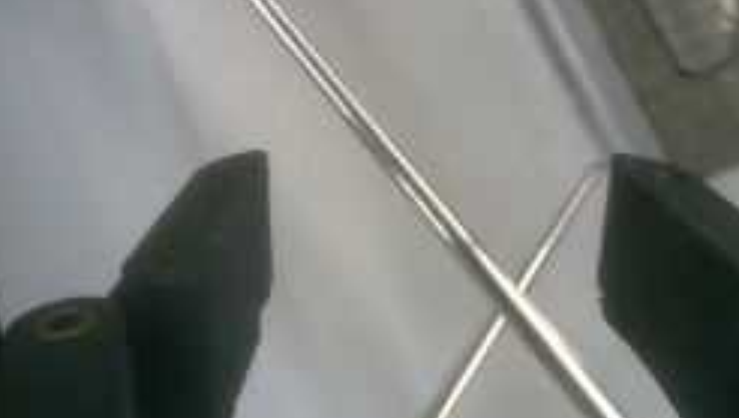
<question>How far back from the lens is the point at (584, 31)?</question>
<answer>25.7 cm</answer>
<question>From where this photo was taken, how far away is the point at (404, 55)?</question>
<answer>24.3 cm</answer>
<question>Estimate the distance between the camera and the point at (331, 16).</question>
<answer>24.1 cm</answer>
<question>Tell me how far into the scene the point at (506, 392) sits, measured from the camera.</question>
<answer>22.7 cm</answer>
